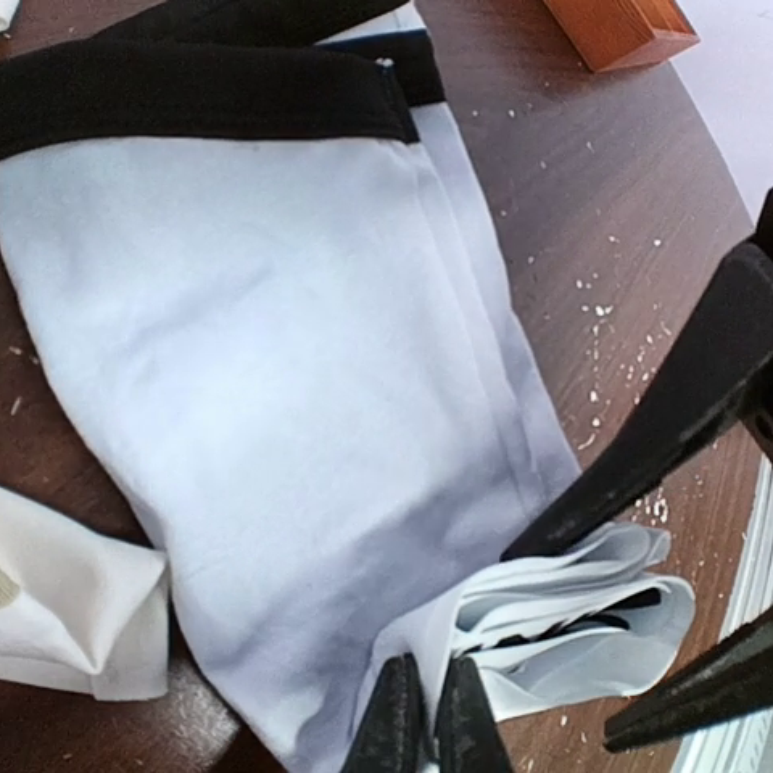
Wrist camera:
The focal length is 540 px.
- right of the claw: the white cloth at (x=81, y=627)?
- No
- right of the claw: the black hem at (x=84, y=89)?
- No
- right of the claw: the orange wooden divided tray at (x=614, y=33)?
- Yes
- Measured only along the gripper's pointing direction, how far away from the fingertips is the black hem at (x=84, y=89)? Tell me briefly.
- Around 3.9 centimeters forward.
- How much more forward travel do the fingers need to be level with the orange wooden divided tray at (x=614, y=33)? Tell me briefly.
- That'd be 27.2 centimeters.
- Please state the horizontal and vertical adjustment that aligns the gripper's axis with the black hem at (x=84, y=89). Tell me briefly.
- Move the gripper 7.1 centimeters left and 11.0 centimeters up.
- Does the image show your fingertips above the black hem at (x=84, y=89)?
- No.
